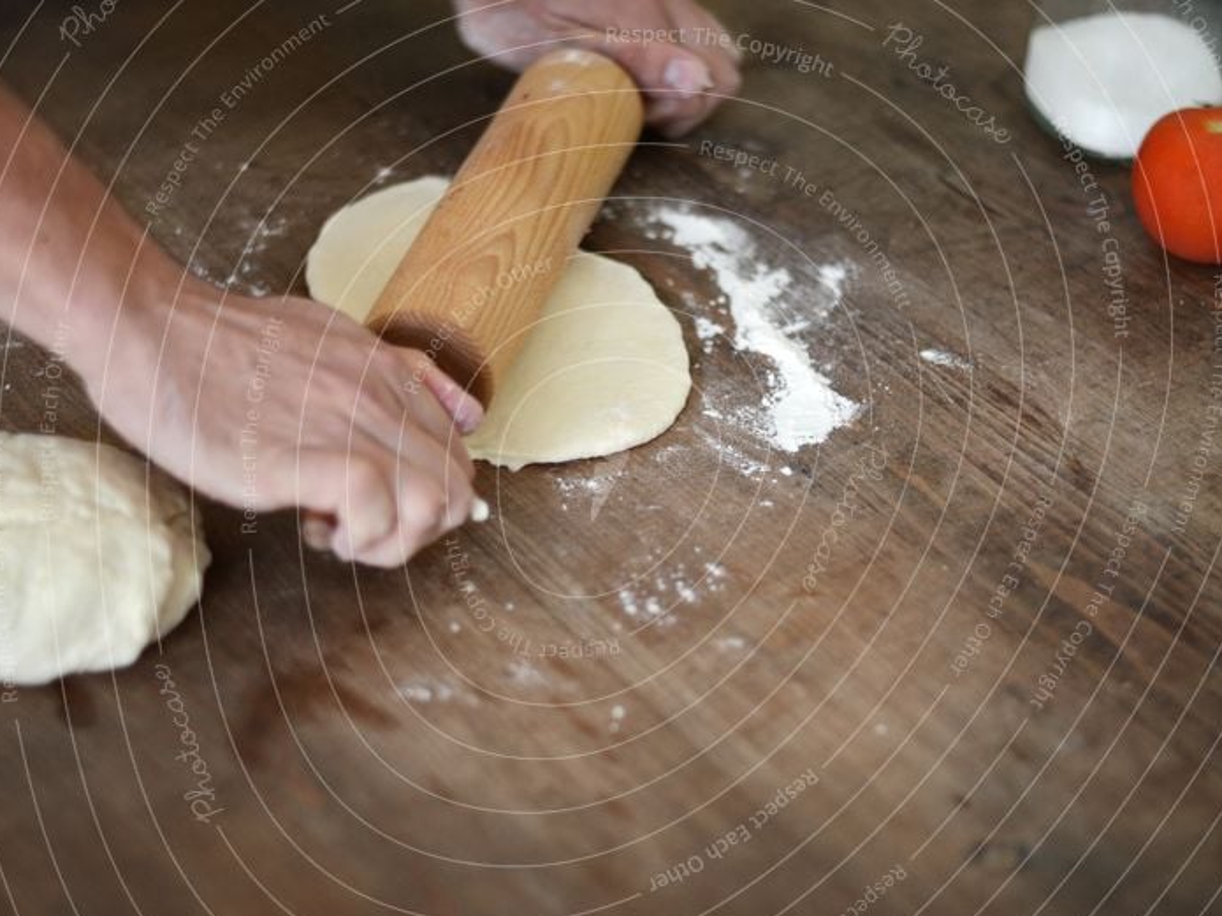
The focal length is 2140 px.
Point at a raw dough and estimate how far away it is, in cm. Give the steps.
Location: (560, 361)
Edges: (324, 227), (676, 417)
Size in pixels = √((676 − 324)² + (417 − 227)²) = 400 px
Actual size ≈ 18.7 cm
Depth = focal length × actual size / size in pixels = 2140 × 18.7 / 400 = 100.0 cm
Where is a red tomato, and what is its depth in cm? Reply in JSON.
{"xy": [1212, 183], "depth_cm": 101.6}
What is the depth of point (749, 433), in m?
0.984
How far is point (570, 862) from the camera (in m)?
0.850
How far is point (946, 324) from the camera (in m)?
1.031
